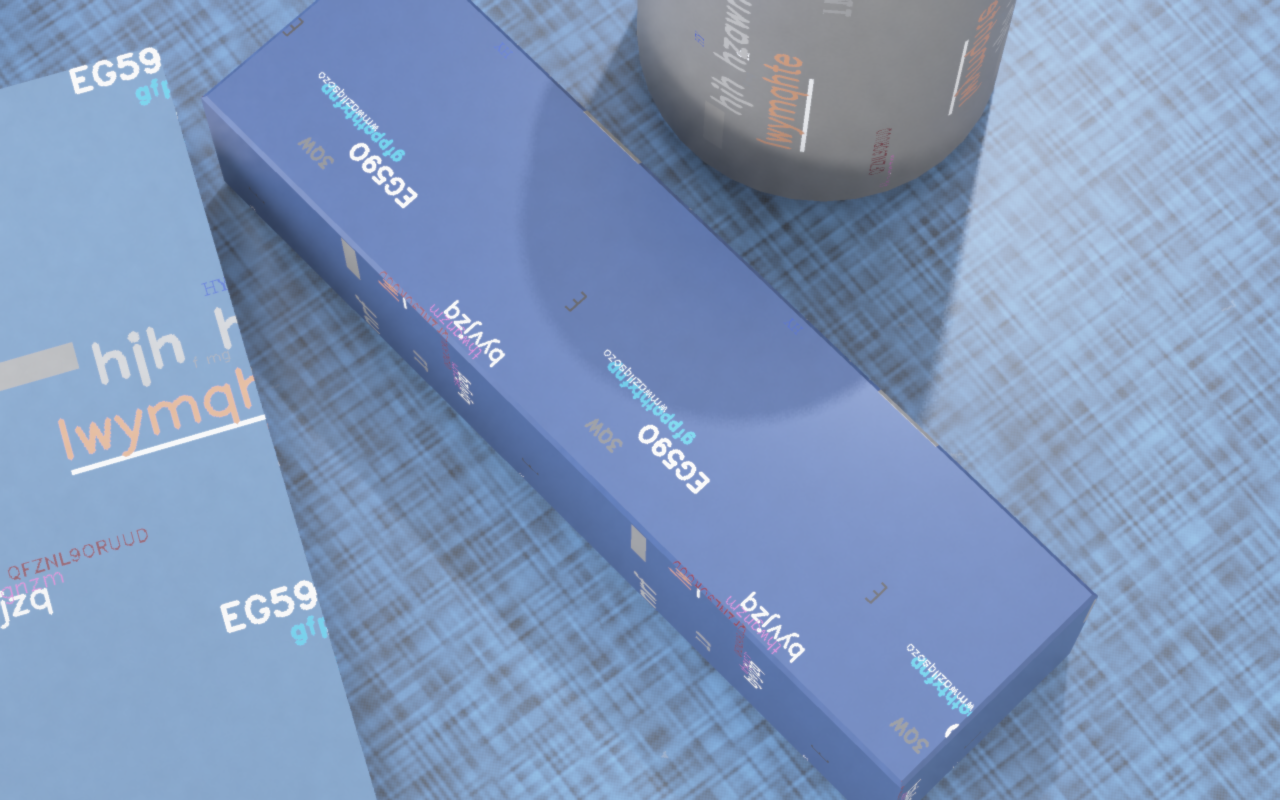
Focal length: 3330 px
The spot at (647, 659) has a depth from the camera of 59.1 centimetres.
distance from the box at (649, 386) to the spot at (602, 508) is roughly 2.2 centimetres
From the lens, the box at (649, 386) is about 56.7 centimetres away.
